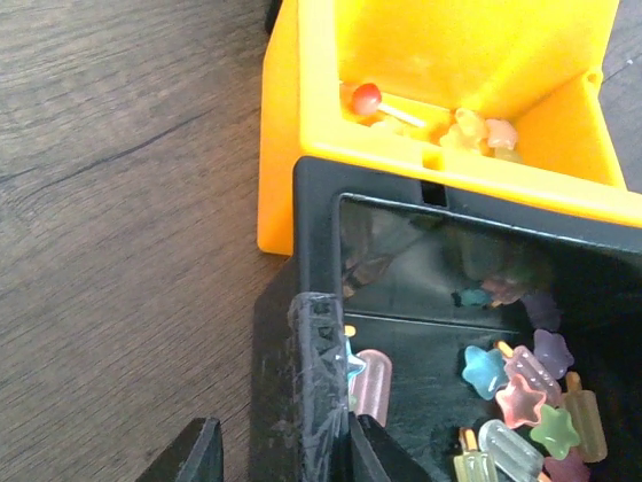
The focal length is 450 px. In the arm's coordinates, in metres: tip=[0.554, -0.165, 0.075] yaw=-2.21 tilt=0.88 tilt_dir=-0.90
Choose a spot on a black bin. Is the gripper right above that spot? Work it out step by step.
Black bin: pixel (388, 243)
Spot straight below the gripper: (282, 443)
Error right in the picture ≈ 0.030 m
Error up in the picture ≈ 0.052 m
Picture right, in the arm's axes = (cos(yaw), sin(yaw)) = (cos(-2.21), sin(-2.21)) = (-0.597, -0.803)
Picture up, in the arm's axes = (-sin(yaw), cos(yaw)) = (0.803, -0.597)
Move = error right × picture right + error up × picture up = 0.030 × (-0.597, -0.803) + 0.052 × (0.803, -0.597) = (0.024, -0.055) m
Target = tip + move = (0.554, -0.165) + (0.024, -0.055) = (0.578, -0.220) m
Distance to move = √(0.024² + (-0.055)²) = 0.060 m
Lined up (within 0.02 m)? 0.060 ≥ 0.02, so no
